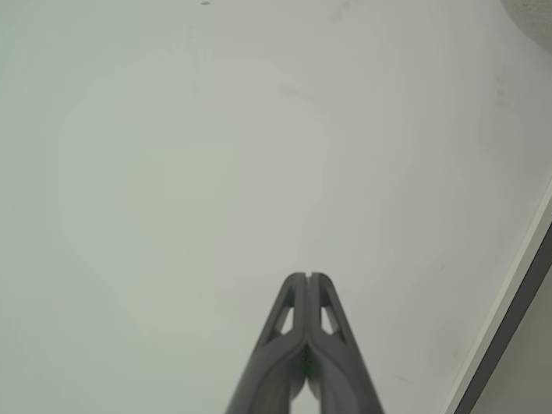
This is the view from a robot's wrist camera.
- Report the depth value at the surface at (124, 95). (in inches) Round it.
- Somewhere near 21 inches.
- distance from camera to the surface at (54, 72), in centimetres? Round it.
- That's 52 centimetres.
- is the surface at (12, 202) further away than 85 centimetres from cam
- no
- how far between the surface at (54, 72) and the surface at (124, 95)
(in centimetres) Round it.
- Around 9 centimetres.
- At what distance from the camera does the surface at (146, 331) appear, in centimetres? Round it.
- Somewhere near 69 centimetres.
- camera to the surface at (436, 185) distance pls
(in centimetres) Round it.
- Its depth is about 56 centimetres.
